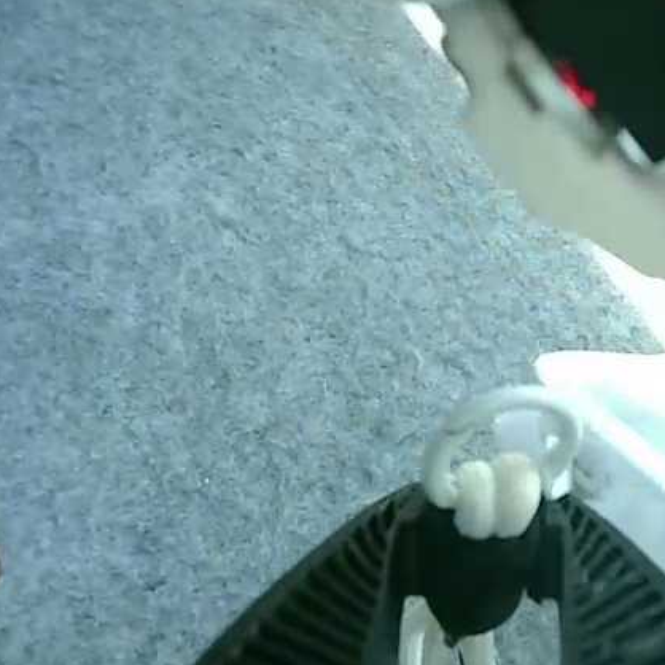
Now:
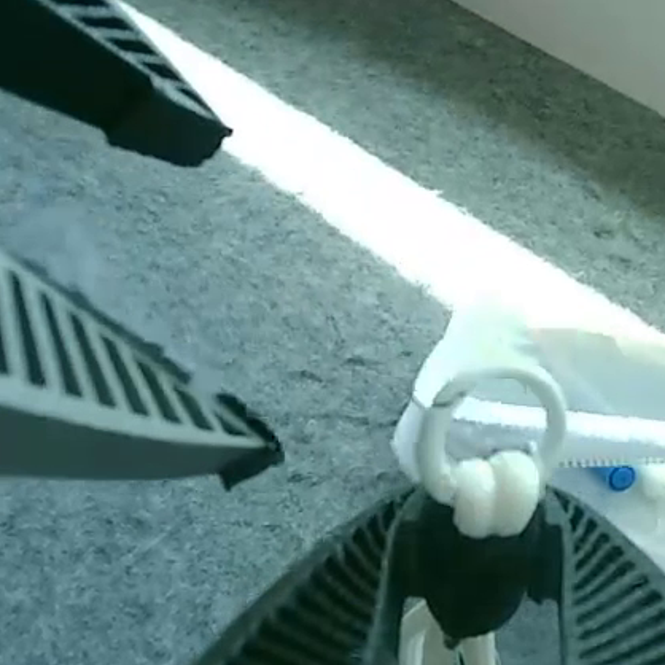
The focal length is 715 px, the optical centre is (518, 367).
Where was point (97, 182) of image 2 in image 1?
[411, 143]
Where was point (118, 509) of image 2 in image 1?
[354, 456]
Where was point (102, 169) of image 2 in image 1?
[418, 132]
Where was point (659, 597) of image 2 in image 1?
on the gripper
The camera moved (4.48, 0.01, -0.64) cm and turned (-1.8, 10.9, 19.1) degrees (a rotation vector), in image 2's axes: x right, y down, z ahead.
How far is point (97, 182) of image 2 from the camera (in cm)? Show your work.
Same point in image 1: (411, 143)
Lens distortion: small
Corrected for the turn = (411, 143) rotated by (1.8, -10.9, -19.1) degrees = (189, 179)
Parallax in x = 189 - 97 = 92 px
Pixels from centre = 189 - 518 = -329 px
Depth = (focal length * move right - pixels from centre * move ahead) / parallax = (715 * 4.48 - (-329) * (-0.64)) / 92 = (3203.2 - 210.56) / 92 = 2992.64 / 92 = 32.5 cm
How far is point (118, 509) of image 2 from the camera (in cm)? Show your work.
Same point in image 1: (354, 456)
Lens distortion: small
Corrected for the turn = (354, 456) rotated by (1.8, -10.9, -19.1) degrees = (244, 513)
Parallax in x = 244 - 118 = 126 px
Pixels from centre = 244 - 518 = -274 px
Depth = (focal length * move right - pixels from centre * move ahead) / parallax = (715 * 4.48 - (-274) * (-0.64)) / 126 = (3203.2 - 175.36) / 126 = 3027.84 / 126 = 24.0 cm
